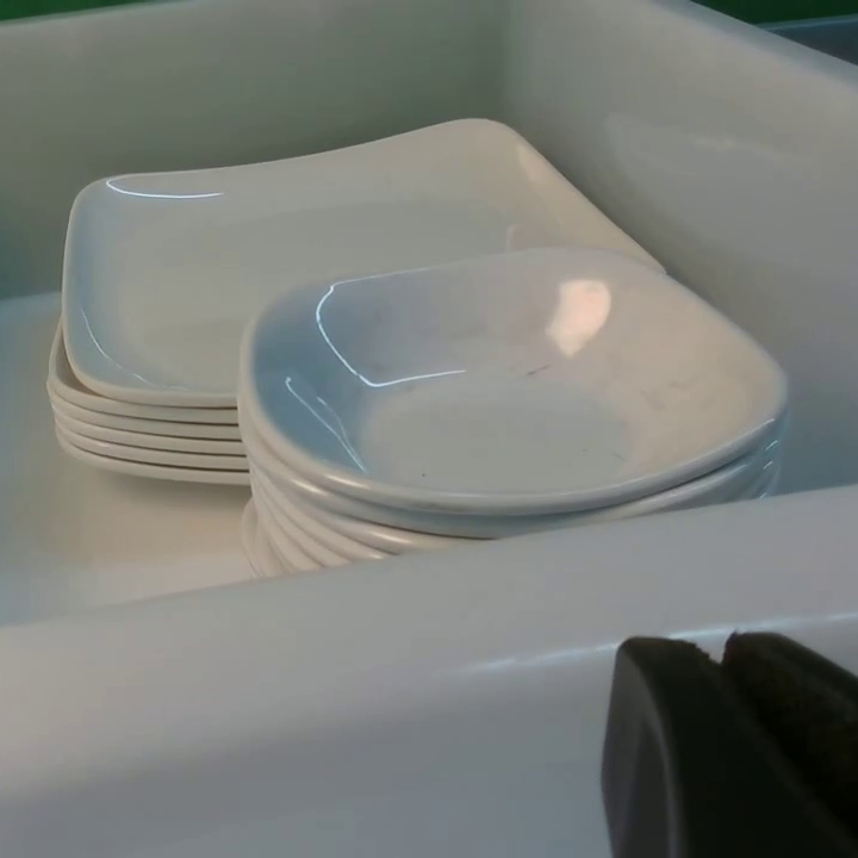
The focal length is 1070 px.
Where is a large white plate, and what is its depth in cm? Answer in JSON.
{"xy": [190, 242], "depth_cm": 51.7}
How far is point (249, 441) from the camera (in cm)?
25.1
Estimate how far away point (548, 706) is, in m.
0.147
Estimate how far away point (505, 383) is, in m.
0.307
